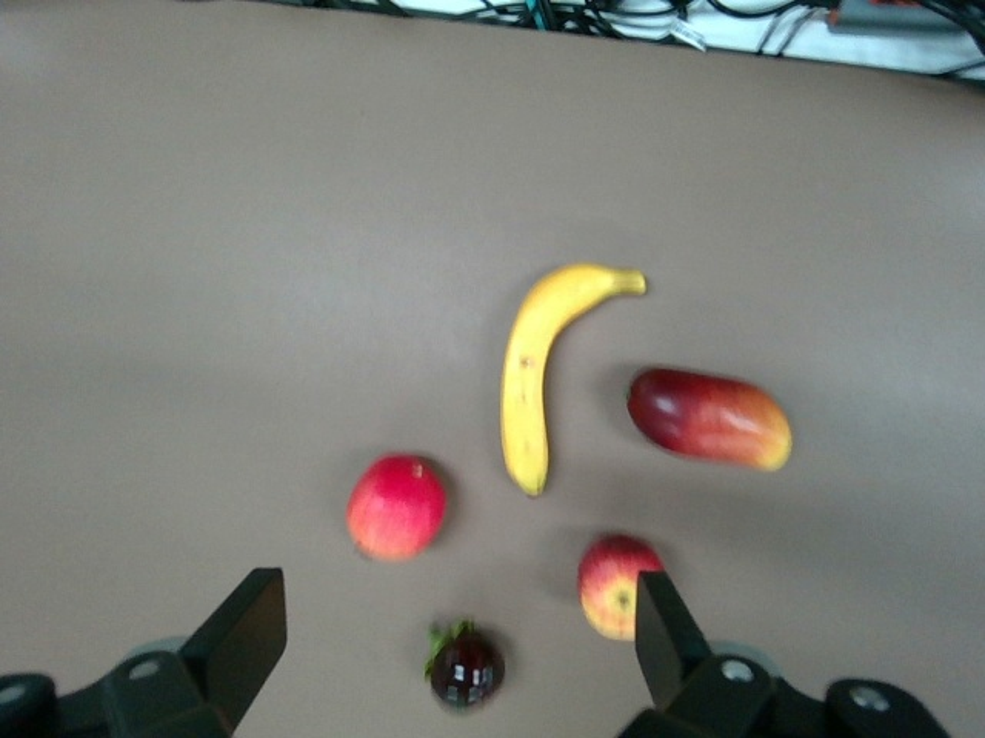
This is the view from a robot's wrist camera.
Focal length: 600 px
which way does the larger pinkish-red fruit seen at column 394, row 514 need to move to get to the banana? left or right? Answer: Right
In the robot's view, is the larger pinkish-red fruit seen at column 394, row 514 narrower than 3.3 cm? Answer: No
Along the camera's axes, how far is it from the apple seen at column 610, row 568 to the larger pinkish-red fruit seen at column 394, row 514 in each of left/right, up/down and forward/back? Report lengths in centimetres. No need to be exact. Answer: 16 cm left / 4 cm up / 2 cm forward
As seen in the frame, should the larger pinkish-red fruit seen at column 394, row 514 be carried up or down to reach the banana? Answer: Up
